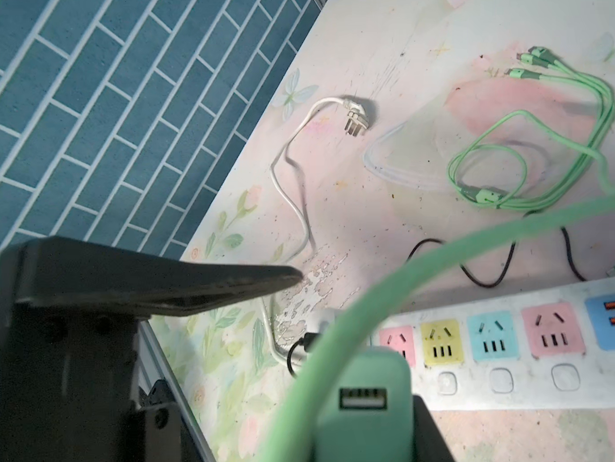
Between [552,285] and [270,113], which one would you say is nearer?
[552,285]

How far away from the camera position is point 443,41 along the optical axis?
39.7 cm

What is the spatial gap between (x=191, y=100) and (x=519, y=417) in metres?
0.67

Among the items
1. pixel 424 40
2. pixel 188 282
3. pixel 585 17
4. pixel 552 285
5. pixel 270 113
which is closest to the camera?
pixel 188 282

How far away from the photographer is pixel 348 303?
1.157ft

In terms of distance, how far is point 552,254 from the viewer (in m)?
0.23

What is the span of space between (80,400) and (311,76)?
1.868ft

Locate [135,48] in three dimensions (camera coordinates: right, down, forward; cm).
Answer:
(-26.9, -27.3, 55.0)

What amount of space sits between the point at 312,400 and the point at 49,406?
0.08m

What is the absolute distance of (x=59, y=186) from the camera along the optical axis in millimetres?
559

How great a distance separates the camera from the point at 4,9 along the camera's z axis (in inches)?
18.43

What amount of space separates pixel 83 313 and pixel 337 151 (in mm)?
386

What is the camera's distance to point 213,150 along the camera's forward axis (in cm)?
67.8

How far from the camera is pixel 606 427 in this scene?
178 mm

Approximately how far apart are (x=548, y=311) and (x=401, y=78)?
34.8 cm

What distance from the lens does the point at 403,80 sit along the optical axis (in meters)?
0.42

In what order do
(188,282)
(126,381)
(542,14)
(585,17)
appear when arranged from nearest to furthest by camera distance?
(188,282) < (126,381) < (585,17) < (542,14)

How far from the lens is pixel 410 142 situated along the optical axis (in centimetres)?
37.3

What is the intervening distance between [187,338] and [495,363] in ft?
1.56

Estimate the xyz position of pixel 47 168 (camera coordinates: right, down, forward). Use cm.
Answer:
(-39.0, -8.8, 54.4)

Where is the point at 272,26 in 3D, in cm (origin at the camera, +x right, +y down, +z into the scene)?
(-6.5, -39.6, 65.9)

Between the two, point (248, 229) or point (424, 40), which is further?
point (248, 229)

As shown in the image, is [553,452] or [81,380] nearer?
[81,380]
